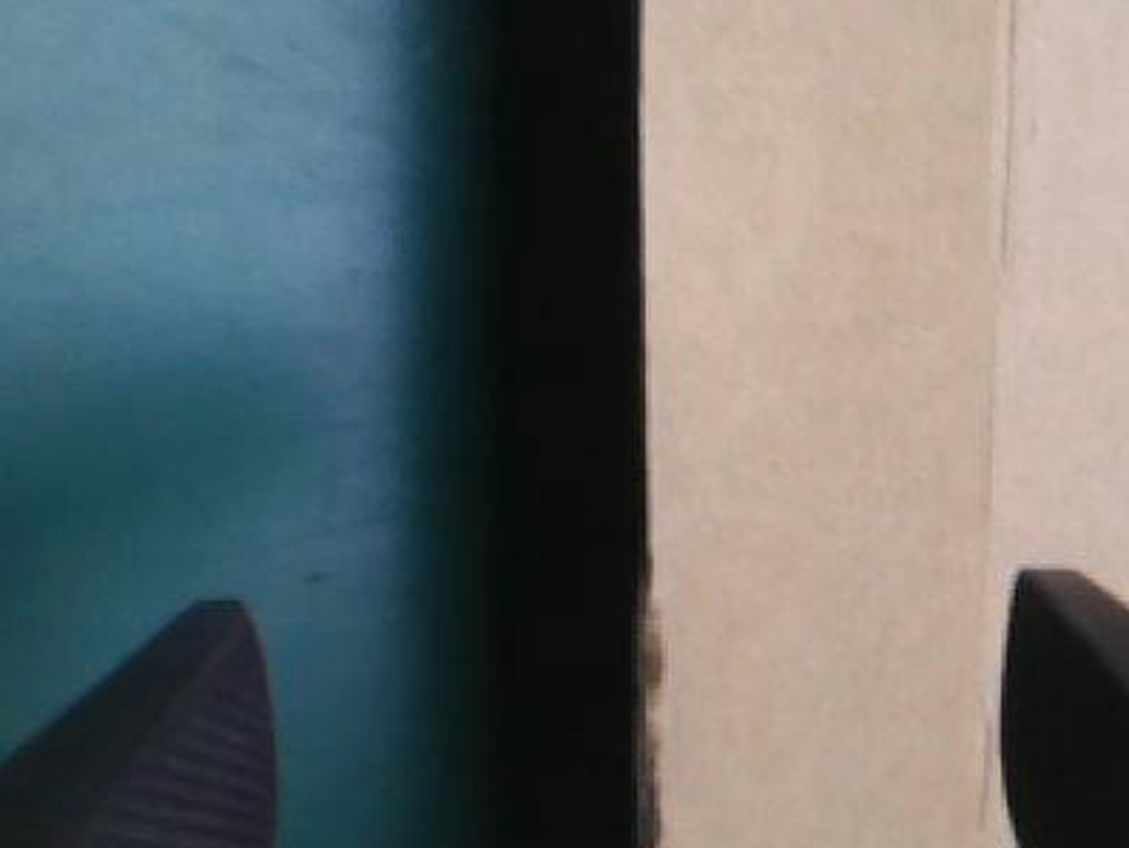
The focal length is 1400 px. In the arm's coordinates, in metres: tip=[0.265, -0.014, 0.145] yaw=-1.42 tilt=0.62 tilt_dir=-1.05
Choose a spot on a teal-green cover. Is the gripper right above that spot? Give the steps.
Teal-green cover: at (103, 206)
Going straight down, the gripper lands at: (309, 501)
Offset right in the picture ≈ -0.021 m
Offset up in the picture ≈ 0.039 m
Picture right, in the arm's axes = (cos(yaw), sin(yaw)) = (cos(-1.42), sin(-1.42)) = (0.150, -0.989)
Picture up, in the arm's axes = (-sin(yaw), cos(yaw)) = (0.989, 0.150)
Move = offset right × picture right + offset up × picture up = -0.021 × (0.150, -0.989) + 0.039 × (0.989, 0.150) = (0.035, 0.027) m
New position = tip + move = (0.265, -0.014) + (0.035, 0.027) = (0.300, 0.013) m
Length of the move = √(0.035² + 0.027²) = 0.044 m
Lined up (within 0.02 m)? 0.044 ≥ 0.02, so no
